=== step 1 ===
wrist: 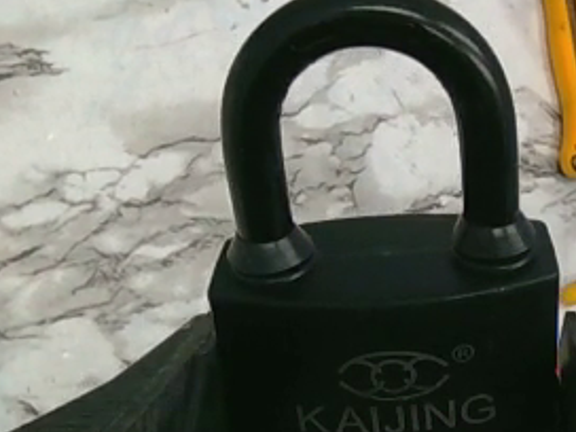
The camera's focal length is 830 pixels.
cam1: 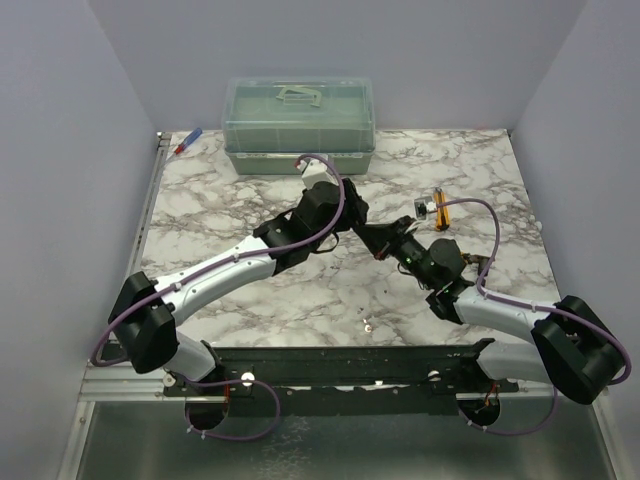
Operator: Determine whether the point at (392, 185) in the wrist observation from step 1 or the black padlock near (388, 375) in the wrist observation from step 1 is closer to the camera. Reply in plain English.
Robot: Of the black padlock near (388, 375) in the wrist observation from step 1 and the point at (392, 185) in the wrist observation from step 1, the one nearer the lens is the black padlock near (388, 375) in the wrist observation from step 1.
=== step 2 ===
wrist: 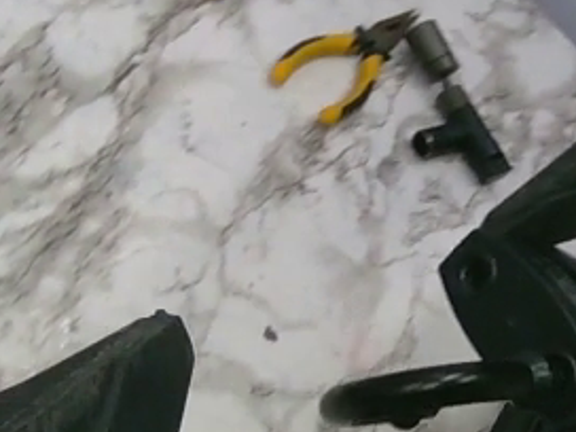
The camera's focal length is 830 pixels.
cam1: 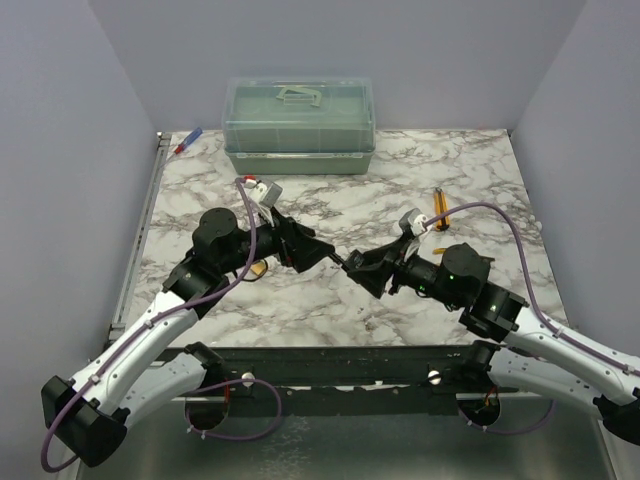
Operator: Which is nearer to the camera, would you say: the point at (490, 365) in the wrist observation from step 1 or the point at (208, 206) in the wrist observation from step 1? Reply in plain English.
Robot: Comparing the point at (490, 365) in the wrist observation from step 1 and the point at (208, 206) in the wrist observation from step 1, the smaller distance from the camera belongs to the point at (490, 365) in the wrist observation from step 1.
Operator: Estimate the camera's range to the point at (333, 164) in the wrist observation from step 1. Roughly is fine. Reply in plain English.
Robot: Judging by eye, the point at (333, 164) in the wrist observation from step 1 is 403 millimetres from the camera.
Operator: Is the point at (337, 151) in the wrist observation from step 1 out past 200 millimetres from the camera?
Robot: yes
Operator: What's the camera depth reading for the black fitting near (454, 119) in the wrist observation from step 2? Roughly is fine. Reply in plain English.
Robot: The camera is separated from the black fitting near (454, 119) in the wrist observation from step 2 by 597 millimetres.
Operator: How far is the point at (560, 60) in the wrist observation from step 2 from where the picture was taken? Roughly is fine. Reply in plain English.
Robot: The range from the camera to the point at (560, 60) in the wrist observation from step 2 is 729 millimetres.
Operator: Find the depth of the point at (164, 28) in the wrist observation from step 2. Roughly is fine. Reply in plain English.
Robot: The range from the camera to the point at (164, 28) in the wrist observation from step 2 is 546 millimetres.
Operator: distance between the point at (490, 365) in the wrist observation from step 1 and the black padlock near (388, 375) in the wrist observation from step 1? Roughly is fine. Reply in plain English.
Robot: The real-world distance between the point at (490, 365) in the wrist observation from step 1 and the black padlock near (388, 375) in the wrist observation from step 1 is approximately 15 millimetres.
